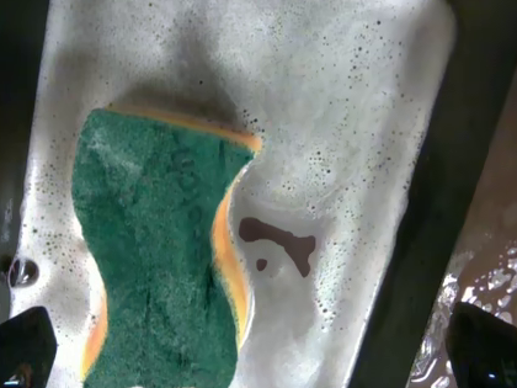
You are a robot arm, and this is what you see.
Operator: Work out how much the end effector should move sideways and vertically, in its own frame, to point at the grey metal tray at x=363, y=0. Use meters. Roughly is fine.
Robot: Right by 0.05 m and up by 0.07 m
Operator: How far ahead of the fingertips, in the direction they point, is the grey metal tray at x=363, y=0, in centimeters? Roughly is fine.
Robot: 13 cm
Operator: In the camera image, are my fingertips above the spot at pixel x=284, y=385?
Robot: Yes
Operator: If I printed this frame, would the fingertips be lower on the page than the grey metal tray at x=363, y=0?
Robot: Yes
